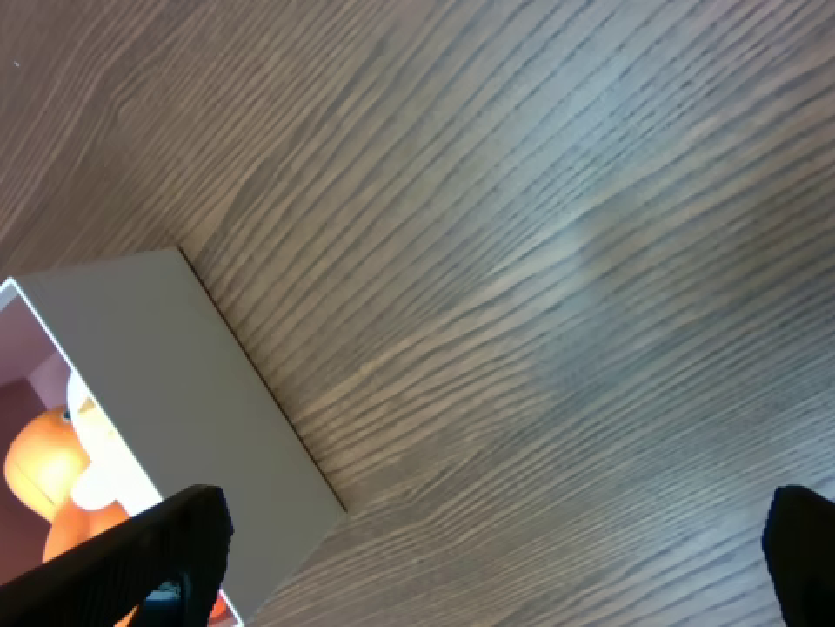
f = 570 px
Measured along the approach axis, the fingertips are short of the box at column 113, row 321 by 7 inches.
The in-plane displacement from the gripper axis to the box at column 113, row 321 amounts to 7 inches left and 2 inches down.
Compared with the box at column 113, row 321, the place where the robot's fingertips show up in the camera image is lower.
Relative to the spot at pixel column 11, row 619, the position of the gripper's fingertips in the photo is higher.
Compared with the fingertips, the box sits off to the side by 7 inches left.
